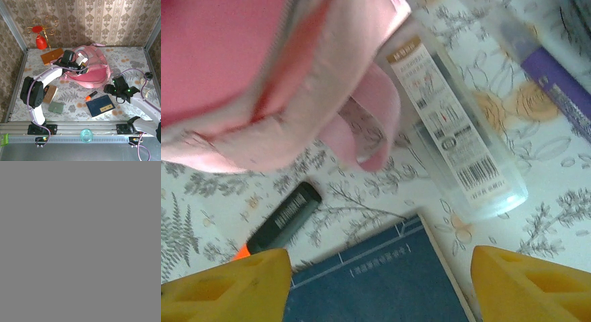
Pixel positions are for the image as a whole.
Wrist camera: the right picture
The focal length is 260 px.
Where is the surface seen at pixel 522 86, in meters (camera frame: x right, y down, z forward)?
(0.088, -0.046, 0.159)

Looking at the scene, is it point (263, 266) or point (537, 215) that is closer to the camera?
point (263, 266)

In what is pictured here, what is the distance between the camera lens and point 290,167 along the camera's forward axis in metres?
0.22

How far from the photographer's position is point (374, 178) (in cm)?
19.2

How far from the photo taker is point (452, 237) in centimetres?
17.1

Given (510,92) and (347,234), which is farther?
(347,234)

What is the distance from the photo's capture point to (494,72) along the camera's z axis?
0.541ft

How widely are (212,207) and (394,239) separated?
0.18 m

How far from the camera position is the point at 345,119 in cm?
20.1

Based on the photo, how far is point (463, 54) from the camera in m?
0.17

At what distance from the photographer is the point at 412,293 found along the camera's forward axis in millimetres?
165

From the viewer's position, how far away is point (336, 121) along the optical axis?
0.20 metres

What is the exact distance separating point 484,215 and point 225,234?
0.747 ft

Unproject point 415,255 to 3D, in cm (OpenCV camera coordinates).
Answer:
(2.4, 6.1, 16.8)

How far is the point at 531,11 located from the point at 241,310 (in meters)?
0.20

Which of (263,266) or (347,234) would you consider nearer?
(263,266)

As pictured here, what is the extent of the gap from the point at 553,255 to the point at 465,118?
0.09 m
